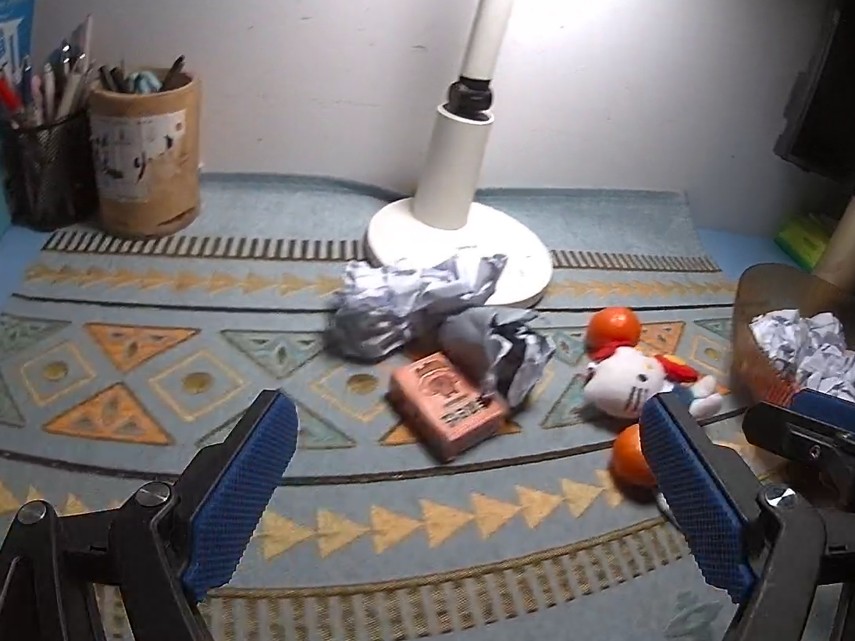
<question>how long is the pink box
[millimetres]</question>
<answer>61 mm.</answer>
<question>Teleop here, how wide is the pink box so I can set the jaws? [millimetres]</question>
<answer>42 mm.</answer>
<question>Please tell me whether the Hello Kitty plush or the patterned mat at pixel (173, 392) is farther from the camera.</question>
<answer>The Hello Kitty plush.</answer>
